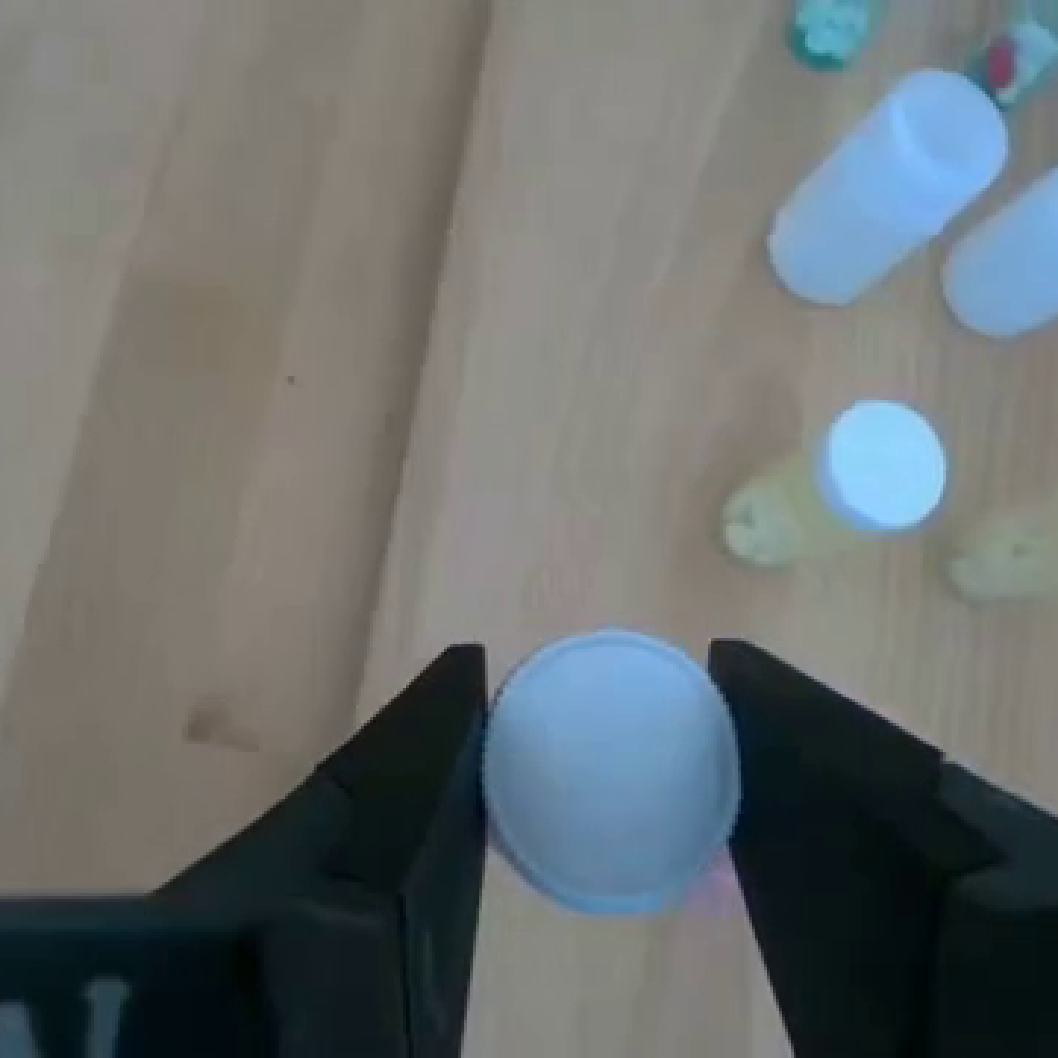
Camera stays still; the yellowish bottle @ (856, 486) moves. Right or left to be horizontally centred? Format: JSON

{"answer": "left"}

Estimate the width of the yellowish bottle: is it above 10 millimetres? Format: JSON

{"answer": true}

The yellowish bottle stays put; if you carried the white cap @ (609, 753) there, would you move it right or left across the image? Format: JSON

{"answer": "right"}

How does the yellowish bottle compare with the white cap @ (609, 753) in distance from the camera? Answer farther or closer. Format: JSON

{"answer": "farther"}

